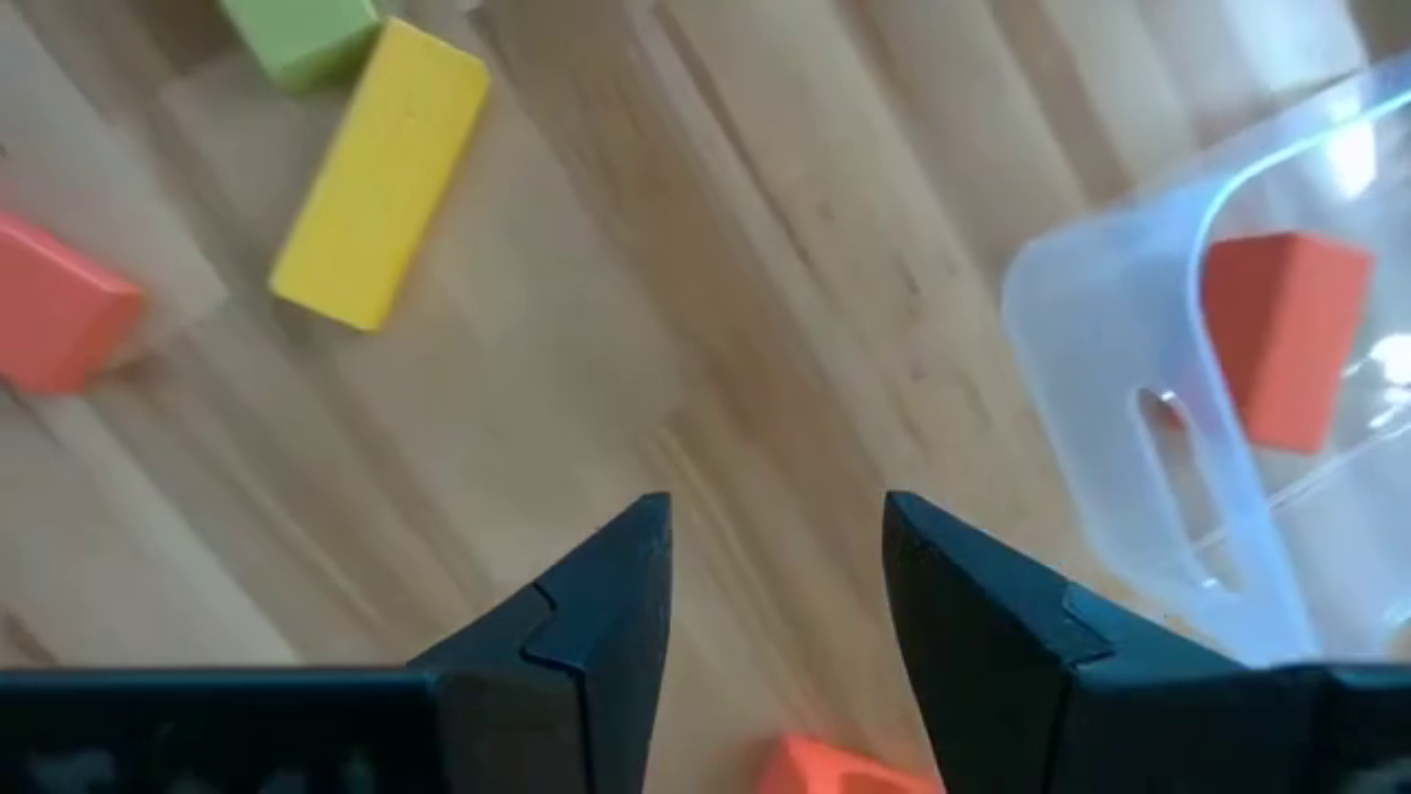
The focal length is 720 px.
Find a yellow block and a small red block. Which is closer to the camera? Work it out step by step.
Yellow block: at (408, 122), depth ~ 17.4 cm
Small red block: at (1286, 283), depth ~ 20.3 cm
Compare the depths: 17.4 < 20.3
Closer: yellow block
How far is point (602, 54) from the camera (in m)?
0.20
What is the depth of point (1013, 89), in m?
0.22
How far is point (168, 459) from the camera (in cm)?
18.3
